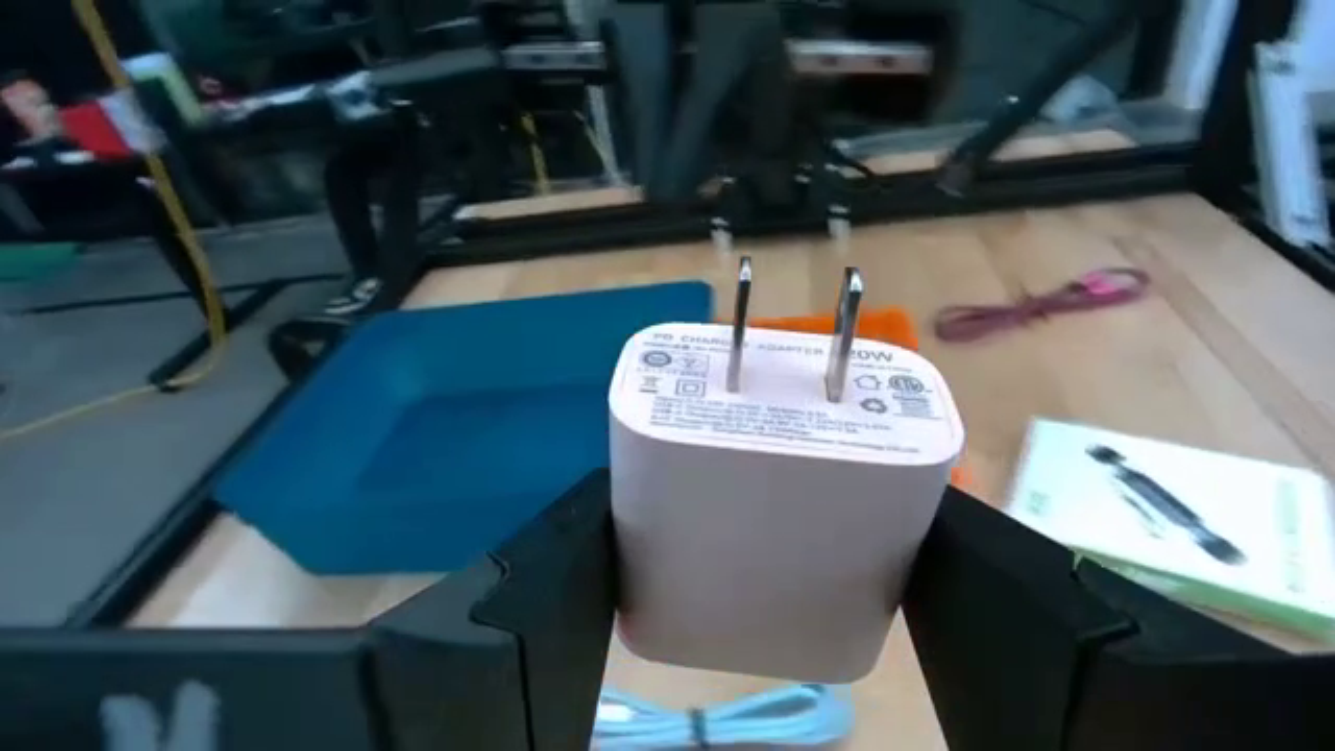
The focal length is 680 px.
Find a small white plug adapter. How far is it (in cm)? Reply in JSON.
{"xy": [781, 476], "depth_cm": 7.9}
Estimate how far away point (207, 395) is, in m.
2.129
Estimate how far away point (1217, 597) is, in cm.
27.2
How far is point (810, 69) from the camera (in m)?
0.254
